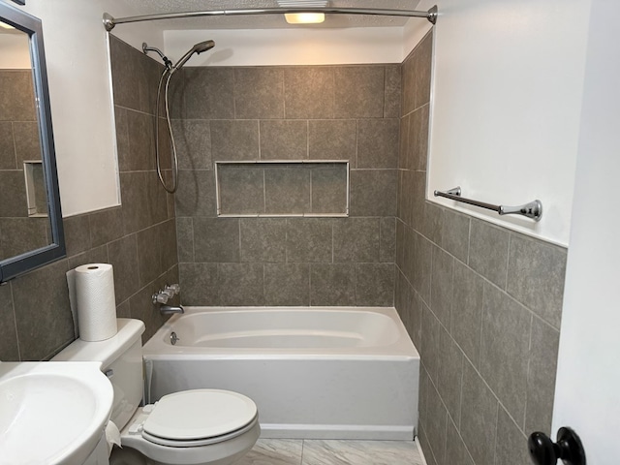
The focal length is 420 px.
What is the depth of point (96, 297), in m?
1.683
